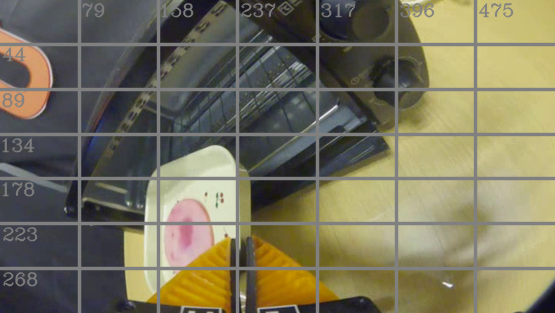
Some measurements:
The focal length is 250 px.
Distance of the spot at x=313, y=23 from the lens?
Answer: 0.099 meters
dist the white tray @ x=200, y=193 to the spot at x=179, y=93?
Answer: 0.266 meters
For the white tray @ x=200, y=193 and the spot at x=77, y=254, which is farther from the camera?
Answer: The spot at x=77, y=254
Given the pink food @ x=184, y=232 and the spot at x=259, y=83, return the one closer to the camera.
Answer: The pink food @ x=184, y=232
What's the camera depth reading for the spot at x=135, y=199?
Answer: 0.260 meters
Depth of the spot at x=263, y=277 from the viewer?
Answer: 0.103 meters
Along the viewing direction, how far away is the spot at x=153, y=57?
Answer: 0.100 meters
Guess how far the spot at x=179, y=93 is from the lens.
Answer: 0.380 meters
